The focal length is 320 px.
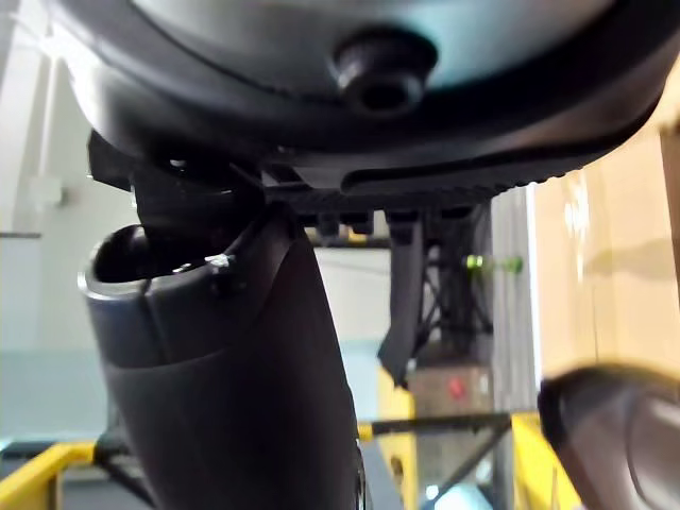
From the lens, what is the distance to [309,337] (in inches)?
2.98

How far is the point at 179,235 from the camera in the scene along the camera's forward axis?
73 millimetres

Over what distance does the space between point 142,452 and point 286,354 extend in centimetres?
3.2

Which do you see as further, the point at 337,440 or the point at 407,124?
the point at 337,440

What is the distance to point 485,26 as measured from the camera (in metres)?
0.044

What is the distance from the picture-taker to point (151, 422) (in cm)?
6.0

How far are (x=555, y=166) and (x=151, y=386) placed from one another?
0.300 ft

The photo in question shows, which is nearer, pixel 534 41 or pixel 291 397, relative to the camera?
pixel 534 41

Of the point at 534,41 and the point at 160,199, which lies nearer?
the point at 534,41

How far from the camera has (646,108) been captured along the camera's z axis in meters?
0.060

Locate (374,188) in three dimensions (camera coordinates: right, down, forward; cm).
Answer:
(0.6, -1.6, 7.3)

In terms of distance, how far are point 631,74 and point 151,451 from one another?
0.352 feet

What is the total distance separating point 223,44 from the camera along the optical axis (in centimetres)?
4.6

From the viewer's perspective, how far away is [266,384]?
64mm

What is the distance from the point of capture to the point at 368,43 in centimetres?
4.4

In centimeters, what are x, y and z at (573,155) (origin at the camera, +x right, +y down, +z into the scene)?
(4.7, -2.1, 6.6)

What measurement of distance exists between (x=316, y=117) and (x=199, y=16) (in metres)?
0.021

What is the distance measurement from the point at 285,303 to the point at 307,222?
3.7 cm

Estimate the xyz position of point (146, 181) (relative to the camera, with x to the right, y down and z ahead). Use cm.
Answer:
(-4.1, -1.6, 6.6)

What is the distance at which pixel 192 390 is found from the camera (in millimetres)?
59
